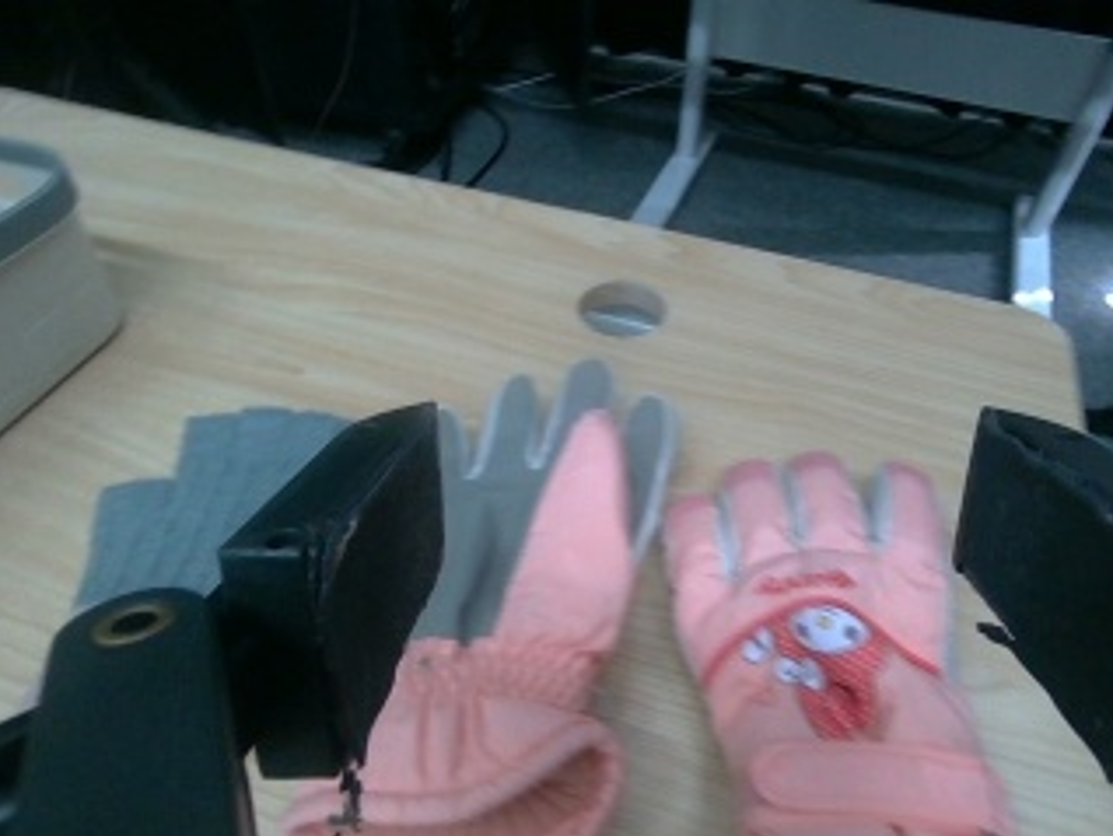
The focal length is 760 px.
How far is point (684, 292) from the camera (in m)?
0.448
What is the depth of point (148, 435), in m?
0.356
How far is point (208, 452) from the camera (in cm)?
34.3
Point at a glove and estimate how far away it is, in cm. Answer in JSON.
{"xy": [803, 568], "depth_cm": 27.0}
